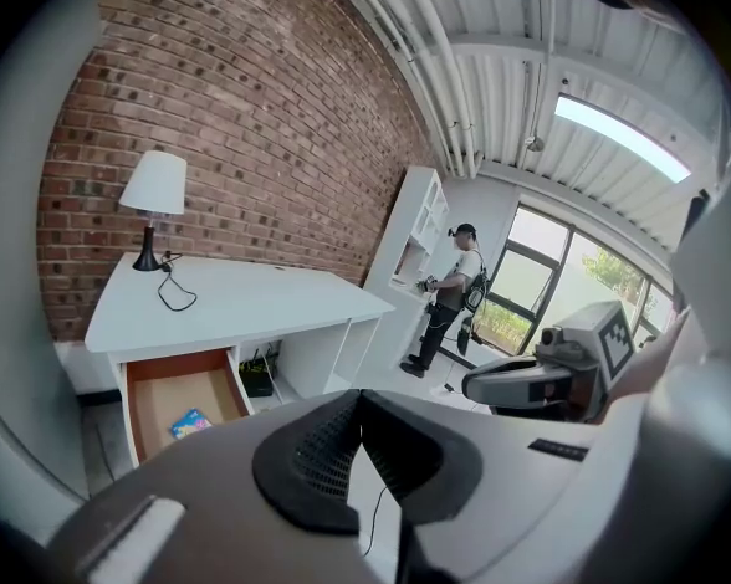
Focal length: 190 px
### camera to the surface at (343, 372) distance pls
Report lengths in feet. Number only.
4

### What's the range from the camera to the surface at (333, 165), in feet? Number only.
4

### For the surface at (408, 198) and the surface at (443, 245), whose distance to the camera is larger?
surface at (443, 245)

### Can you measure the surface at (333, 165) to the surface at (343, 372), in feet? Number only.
5

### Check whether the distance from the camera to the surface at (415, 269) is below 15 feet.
Yes

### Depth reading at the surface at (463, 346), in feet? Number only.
6

